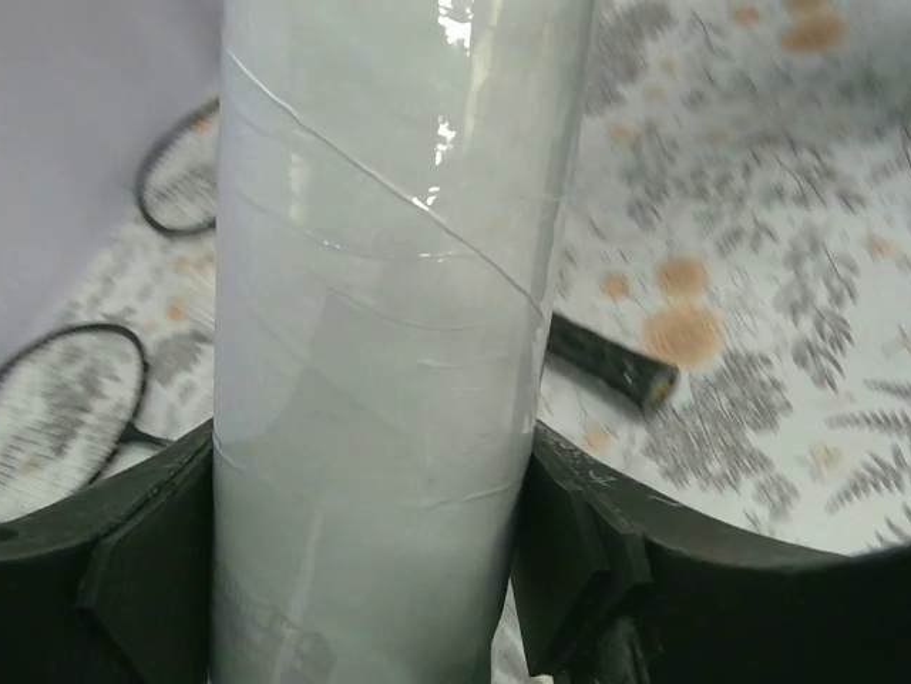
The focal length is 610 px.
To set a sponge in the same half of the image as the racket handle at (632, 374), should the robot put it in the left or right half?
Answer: right
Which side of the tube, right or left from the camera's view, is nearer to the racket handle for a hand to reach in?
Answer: right
